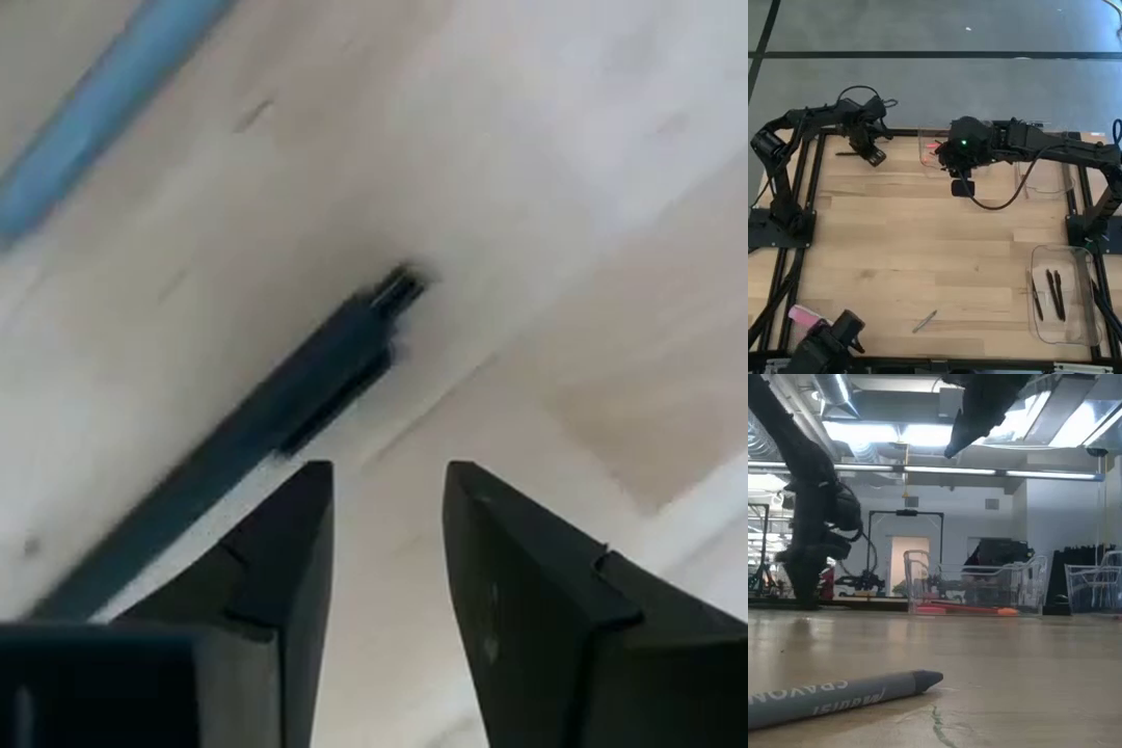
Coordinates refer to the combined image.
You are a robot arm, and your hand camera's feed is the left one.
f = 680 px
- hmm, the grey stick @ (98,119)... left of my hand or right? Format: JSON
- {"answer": "left"}
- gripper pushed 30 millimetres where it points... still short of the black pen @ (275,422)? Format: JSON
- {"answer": false}
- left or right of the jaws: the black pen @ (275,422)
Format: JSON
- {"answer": "left"}
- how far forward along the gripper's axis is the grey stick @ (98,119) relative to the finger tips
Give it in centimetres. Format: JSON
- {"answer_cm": 1.1}
